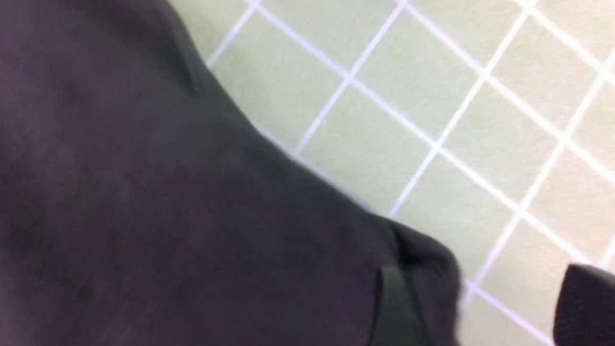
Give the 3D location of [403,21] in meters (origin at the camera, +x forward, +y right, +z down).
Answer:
(0.197, 0.040, -0.063)

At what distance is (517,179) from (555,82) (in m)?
0.046

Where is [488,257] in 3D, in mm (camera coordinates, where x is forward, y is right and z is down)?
(197, 76, 35)

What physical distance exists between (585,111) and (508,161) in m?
0.044

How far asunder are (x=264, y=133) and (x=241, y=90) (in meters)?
0.019

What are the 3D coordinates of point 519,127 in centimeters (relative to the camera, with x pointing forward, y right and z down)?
(20.2, 9.1, -1.9)

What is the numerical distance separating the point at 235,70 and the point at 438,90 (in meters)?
0.083

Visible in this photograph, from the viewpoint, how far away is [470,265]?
0.642 feet

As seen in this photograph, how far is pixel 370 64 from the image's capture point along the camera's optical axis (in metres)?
0.193

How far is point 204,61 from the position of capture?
0.182 m

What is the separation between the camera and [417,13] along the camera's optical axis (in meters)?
0.198

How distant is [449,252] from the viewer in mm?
189

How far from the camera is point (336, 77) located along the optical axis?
0.624 ft

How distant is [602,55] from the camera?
0.692 ft

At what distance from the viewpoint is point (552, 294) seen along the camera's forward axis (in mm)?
200

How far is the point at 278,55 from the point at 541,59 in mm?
115

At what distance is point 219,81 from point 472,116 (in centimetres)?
10.5

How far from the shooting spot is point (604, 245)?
0.205m
